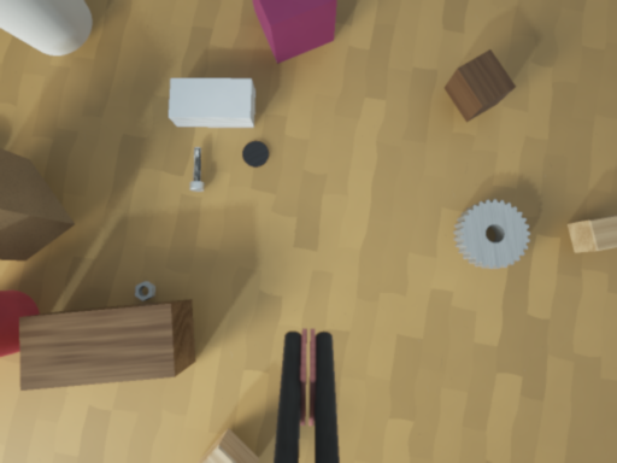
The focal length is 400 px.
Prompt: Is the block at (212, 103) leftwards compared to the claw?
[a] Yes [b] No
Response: a

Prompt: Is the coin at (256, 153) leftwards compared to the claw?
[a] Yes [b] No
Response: a

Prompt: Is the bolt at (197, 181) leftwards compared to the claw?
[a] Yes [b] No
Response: a

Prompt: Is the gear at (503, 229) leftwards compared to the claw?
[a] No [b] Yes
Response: a

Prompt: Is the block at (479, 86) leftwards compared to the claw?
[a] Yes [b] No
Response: b

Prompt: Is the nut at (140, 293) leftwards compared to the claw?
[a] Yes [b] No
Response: a

